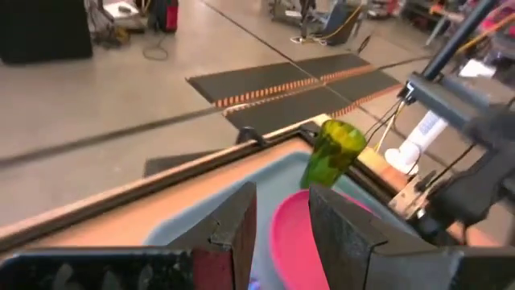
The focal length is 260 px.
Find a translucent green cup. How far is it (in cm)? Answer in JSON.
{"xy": [340, 144], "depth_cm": 48.8}
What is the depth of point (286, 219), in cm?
49.3
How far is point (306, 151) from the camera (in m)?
0.72
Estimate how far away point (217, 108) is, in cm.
240.5
